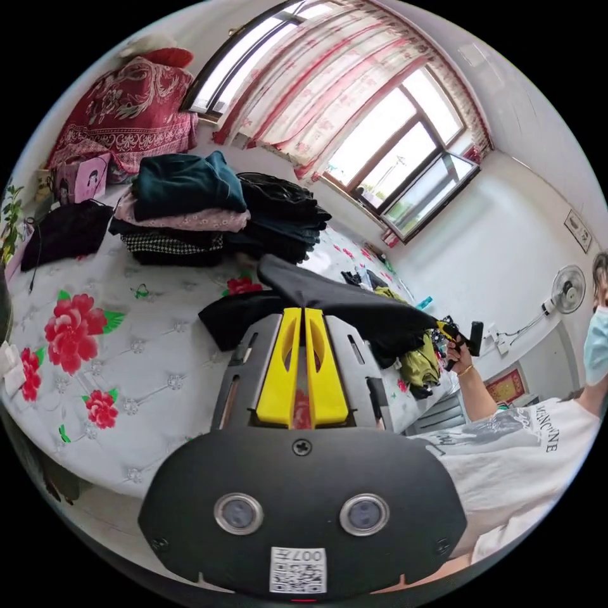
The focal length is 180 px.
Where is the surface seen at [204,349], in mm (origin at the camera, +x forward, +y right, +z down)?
(494, -315, 126)

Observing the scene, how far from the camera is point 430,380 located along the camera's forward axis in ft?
3.526

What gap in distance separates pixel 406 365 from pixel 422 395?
10.59 inches

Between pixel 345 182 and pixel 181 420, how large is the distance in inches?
117.82

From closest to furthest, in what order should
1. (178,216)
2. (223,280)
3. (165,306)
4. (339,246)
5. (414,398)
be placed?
1. (178,216)
2. (165,306)
3. (223,280)
4. (414,398)
5. (339,246)

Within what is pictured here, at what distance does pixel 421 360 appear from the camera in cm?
114.0

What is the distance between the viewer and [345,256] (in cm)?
179.2

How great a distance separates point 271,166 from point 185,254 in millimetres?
1743

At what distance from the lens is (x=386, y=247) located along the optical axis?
112.63 inches

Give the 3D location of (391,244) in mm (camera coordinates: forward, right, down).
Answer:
(2728, 1461, -1103)

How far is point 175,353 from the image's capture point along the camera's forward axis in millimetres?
429

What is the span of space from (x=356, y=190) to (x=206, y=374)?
2890 millimetres

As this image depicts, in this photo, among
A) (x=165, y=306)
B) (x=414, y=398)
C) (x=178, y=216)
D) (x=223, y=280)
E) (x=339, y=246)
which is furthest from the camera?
(x=339, y=246)

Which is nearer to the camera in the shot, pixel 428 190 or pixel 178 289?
pixel 178 289

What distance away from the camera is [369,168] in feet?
6.658

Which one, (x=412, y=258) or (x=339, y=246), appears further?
(x=412, y=258)

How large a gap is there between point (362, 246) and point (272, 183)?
7.558 feet

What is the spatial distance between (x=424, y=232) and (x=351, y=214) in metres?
1.232

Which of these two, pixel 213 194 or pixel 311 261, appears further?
pixel 311 261

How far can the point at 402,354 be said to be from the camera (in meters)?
1.045

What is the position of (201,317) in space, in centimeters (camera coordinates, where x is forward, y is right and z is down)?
(52.8, -34.7, 2.9)

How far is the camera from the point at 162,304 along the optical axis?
0.478m

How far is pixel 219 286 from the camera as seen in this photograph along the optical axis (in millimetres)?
667
